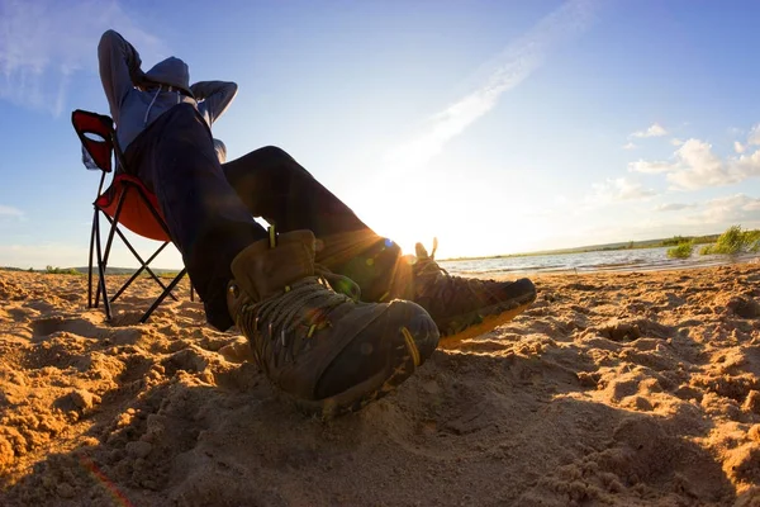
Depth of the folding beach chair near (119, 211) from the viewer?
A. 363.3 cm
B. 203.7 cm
B
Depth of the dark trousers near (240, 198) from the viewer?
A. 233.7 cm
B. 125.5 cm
B
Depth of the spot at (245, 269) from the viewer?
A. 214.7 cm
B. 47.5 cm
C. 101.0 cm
C
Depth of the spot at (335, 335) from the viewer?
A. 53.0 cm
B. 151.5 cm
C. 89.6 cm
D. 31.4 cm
C
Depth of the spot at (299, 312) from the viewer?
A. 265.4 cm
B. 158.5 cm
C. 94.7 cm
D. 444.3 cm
C
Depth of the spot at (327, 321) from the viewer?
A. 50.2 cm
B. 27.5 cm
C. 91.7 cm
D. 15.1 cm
C
